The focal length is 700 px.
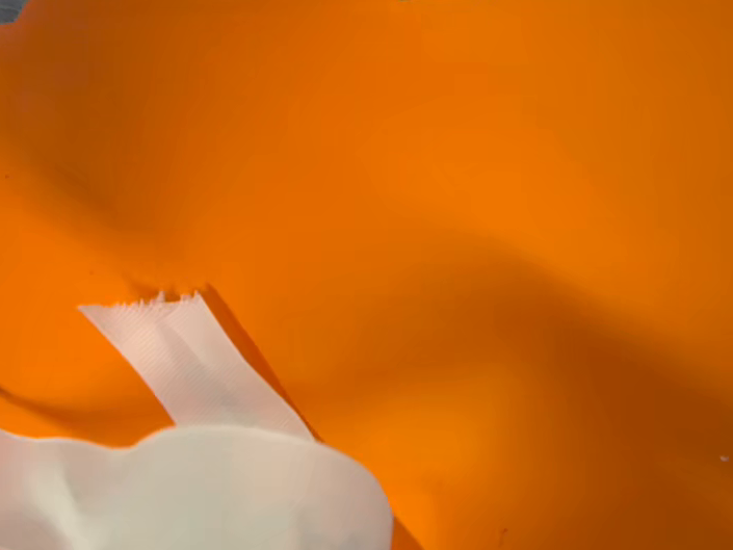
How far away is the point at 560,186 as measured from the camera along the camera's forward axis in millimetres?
160

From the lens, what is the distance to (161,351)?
18.4 cm

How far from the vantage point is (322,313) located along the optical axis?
176 millimetres

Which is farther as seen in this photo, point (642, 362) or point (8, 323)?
point (8, 323)

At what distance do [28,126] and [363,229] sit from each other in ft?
0.370

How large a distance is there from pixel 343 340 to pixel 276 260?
27 mm

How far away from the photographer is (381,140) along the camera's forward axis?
0.176m

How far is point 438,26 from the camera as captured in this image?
6.65 inches

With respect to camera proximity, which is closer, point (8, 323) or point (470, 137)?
point (470, 137)

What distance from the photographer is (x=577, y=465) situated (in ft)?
0.504

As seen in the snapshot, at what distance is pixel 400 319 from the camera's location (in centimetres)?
17.0

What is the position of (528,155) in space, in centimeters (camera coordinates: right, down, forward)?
(3.8, -2.7, 16.2)

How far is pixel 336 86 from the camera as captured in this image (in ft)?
0.591

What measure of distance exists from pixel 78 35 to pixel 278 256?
96 millimetres

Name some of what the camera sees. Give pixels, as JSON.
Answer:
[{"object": "cream ribbon", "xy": [200, 527]}]

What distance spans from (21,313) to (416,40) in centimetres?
13.0

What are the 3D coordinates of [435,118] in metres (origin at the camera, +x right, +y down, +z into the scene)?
(0.017, -0.037, 0.170)

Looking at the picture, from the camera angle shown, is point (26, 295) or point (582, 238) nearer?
point (582, 238)
